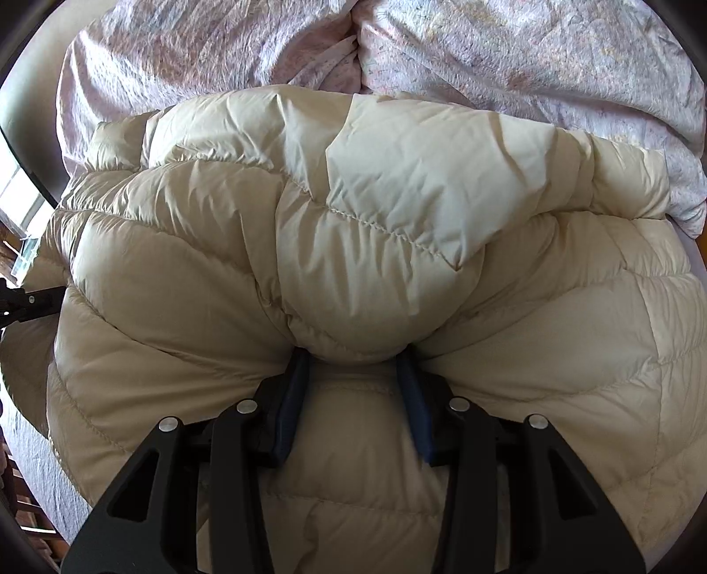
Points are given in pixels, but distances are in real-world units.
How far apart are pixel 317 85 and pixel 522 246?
23.0cm

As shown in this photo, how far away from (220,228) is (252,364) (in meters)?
0.055

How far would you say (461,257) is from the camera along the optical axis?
7.5 centimetres

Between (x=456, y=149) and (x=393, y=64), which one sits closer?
(x=456, y=149)

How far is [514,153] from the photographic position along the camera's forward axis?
6.4 cm

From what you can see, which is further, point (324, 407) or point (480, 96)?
point (480, 96)

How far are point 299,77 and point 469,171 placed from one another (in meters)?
0.222

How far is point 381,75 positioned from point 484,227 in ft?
0.711

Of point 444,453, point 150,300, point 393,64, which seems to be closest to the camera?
point 444,453

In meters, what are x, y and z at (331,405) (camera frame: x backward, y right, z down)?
(-0.095, -0.008, 0.044)

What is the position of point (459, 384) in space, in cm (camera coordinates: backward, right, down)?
(-9.3, 4.0, 3.6)

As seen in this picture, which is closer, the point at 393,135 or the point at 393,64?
the point at 393,135

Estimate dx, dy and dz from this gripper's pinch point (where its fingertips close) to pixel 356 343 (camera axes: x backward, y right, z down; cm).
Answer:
(3.5, 0.0, -1.8)

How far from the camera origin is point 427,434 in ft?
0.219

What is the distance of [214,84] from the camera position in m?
0.188

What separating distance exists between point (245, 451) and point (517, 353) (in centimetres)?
9.5

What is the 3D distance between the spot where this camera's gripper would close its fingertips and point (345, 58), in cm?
26.7

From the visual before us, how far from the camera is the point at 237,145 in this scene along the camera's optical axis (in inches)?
3.63

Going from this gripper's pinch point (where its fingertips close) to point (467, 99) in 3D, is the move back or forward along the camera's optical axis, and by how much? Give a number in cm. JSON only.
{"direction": "forward", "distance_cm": 5.7}

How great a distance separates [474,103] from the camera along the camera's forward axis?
0.188 metres

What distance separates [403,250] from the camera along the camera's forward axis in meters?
0.079

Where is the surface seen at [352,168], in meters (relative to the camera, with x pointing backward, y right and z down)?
(-0.079, 0.000, -0.038)

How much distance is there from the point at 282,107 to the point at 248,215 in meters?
0.045

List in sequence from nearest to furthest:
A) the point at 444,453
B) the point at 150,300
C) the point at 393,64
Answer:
1. the point at 444,453
2. the point at 150,300
3. the point at 393,64

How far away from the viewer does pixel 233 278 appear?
93mm

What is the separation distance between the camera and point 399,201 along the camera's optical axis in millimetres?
77

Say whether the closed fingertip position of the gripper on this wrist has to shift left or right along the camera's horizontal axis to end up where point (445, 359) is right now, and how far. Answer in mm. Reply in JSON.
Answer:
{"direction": "right", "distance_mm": 35}
